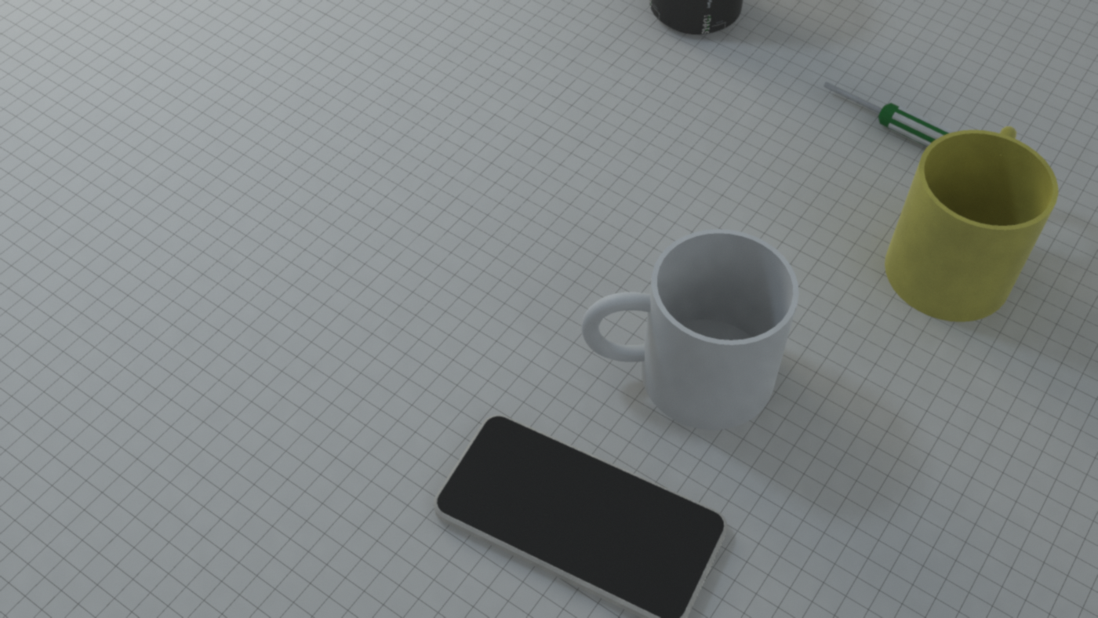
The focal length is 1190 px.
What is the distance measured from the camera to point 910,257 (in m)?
0.719

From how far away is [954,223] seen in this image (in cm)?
67.4

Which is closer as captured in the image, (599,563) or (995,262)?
(599,563)

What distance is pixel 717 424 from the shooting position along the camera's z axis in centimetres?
68.3

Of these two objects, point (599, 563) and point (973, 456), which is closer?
point (599, 563)

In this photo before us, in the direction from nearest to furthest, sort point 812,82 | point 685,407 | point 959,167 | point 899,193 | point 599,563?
point 599,563
point 685,407
point 959,167
point 899,193
point 812,82

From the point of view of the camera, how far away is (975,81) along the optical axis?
864 mm

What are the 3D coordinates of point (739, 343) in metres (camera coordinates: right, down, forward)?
(0.099, 0.018, 0.620)

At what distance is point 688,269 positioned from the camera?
68.6 centimetres

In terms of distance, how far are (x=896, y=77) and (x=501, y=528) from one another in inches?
18.03

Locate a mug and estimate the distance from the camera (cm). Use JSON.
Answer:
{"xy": [958, 249], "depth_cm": 68.6}

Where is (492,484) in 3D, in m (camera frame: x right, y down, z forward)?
(-0.031, 0.096, 0.657)

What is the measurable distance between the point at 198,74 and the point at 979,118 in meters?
0.558

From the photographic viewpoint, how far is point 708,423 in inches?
26.85

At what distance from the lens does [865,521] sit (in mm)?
653

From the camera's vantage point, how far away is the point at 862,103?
837 mm

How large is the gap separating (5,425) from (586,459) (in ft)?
1.098

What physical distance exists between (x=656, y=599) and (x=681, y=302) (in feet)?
0.596
